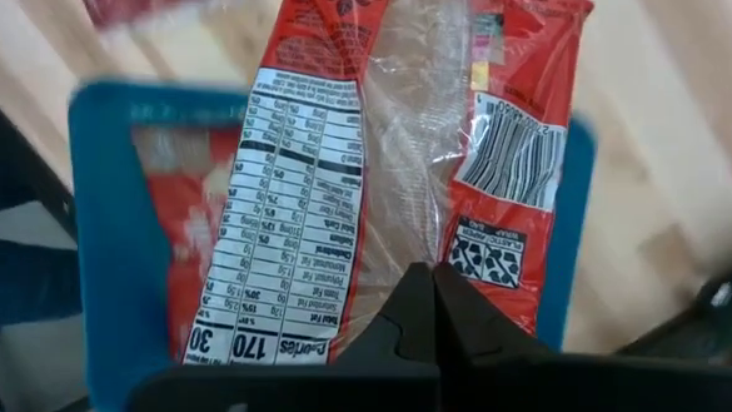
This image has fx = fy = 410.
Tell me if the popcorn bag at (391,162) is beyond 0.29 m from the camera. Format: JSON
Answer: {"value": false}
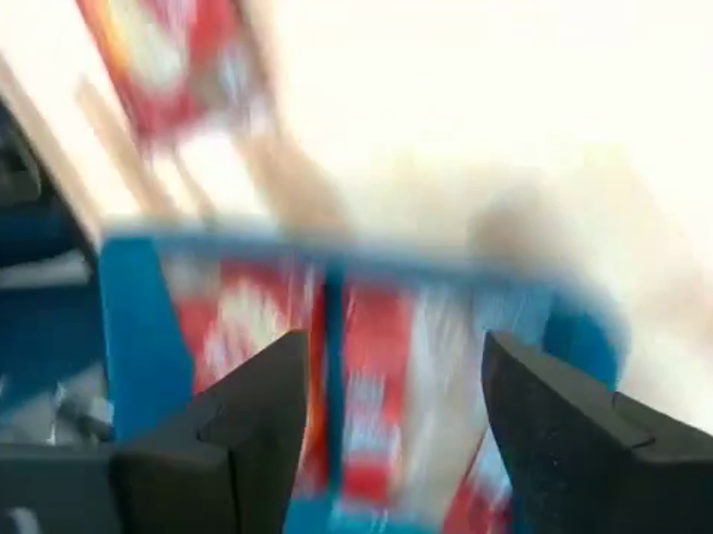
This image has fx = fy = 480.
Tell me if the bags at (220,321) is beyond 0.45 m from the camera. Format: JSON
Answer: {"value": false}
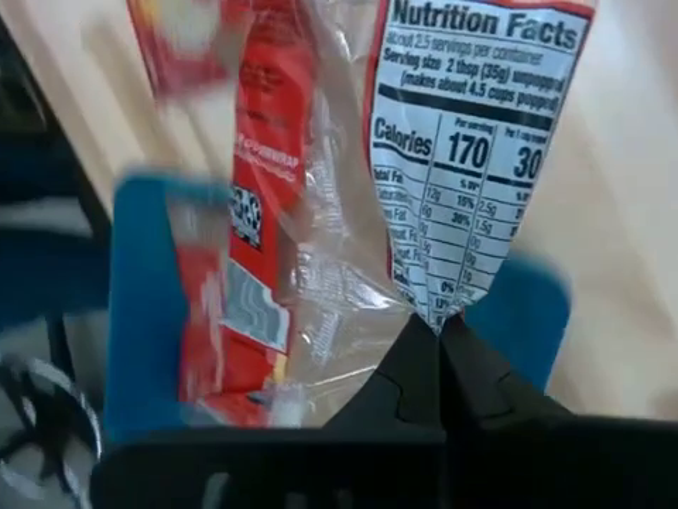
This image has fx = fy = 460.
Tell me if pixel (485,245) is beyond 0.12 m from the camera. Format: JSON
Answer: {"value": false}
